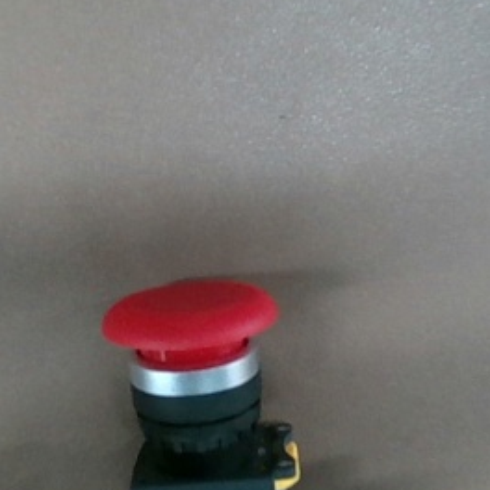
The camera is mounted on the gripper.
longest side of the red button seen at (186, 325): 3.7 cm
estimated depth of the red button seen at (186, 325): 15.5 cm
